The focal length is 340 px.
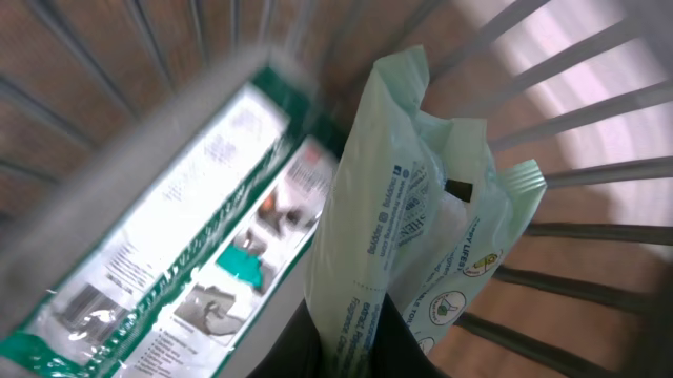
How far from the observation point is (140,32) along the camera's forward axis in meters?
0.20

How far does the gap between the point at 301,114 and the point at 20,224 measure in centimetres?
22.6

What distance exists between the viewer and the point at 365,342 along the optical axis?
6.7cm

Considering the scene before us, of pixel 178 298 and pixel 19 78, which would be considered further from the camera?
pixel 178 298

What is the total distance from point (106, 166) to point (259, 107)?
13.0 centimetres

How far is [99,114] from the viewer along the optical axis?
0.22 m

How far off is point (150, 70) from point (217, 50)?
0.07 meters

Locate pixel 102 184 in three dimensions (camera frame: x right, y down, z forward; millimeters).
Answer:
(-184, -4, 263)

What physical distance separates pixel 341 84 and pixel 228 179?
0.425ft

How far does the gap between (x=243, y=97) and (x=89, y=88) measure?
0.12 meters

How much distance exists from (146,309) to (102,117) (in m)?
0.14

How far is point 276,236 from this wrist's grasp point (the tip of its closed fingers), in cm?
20.7

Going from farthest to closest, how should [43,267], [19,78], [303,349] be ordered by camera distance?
[43,267], [19,78], [303,349]

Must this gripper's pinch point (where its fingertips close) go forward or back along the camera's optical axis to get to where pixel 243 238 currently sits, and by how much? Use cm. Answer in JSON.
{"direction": "forward", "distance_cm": 19.1}

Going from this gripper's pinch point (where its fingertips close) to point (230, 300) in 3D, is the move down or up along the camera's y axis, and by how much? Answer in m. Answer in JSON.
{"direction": "down", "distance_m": 0.057}

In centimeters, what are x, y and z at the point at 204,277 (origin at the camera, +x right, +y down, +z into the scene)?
(-10.8, 7.1, 27.3)

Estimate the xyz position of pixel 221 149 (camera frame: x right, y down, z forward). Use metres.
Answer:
(-0.101, -0.034, 0.291)

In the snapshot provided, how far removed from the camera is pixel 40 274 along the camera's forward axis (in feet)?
0.80

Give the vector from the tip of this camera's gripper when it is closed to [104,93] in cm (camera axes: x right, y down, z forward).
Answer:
(-14.6, -9.3, 11.6)

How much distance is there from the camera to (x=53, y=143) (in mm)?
208

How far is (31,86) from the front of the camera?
166 millimetres

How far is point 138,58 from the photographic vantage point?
0.21 metres

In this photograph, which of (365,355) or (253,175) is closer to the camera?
(365,355)

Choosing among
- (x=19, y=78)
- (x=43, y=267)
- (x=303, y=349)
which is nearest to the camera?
(x=303, y=349)

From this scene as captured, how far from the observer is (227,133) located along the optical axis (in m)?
0.29

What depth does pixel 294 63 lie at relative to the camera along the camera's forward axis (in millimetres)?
321

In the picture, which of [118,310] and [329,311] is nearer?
[329,311]
